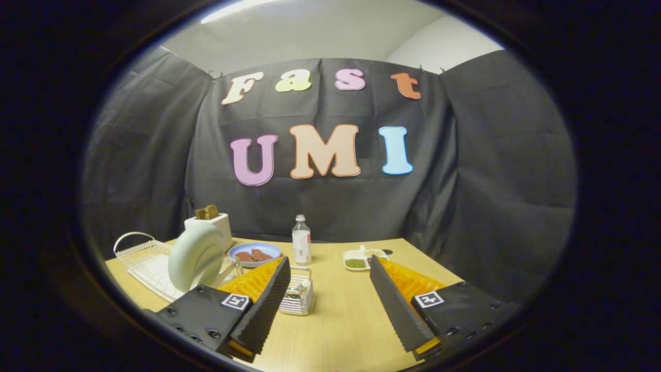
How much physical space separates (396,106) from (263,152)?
80.7cm

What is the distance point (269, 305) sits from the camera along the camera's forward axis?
0.074 meters

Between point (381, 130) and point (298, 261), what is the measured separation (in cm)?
78.8

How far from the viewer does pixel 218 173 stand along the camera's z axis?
823 millimetres

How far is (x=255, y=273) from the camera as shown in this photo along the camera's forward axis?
4.08 inches

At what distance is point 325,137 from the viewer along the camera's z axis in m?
0.823

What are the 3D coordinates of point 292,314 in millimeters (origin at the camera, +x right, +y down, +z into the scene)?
(-86, 292, 255)

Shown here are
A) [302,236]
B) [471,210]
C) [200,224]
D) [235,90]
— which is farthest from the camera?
[235,90]

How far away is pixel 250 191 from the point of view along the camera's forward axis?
0.837 metres

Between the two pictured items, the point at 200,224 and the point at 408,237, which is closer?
the point at 200,224

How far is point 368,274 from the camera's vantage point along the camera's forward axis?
0.433 metres

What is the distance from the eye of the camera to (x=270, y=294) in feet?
0.267

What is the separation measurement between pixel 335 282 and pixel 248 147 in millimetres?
858

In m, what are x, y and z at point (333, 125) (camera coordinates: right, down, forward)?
(0.000, -0.403, 0.820)

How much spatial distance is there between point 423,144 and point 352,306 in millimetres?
890

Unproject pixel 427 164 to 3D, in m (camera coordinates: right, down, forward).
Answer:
(0.486, -0.170, 0.771)

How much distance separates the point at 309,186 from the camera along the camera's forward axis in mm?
834

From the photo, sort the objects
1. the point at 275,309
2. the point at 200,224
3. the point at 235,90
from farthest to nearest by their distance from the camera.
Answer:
the point at 235,90 > the point at 200,224 > the point at 275,309

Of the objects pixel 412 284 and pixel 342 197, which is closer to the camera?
pixel 412 284

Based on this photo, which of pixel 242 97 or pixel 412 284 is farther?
pixel 242 97

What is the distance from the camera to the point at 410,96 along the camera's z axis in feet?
2.660

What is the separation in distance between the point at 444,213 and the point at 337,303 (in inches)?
29.78

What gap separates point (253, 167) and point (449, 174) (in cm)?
107.9
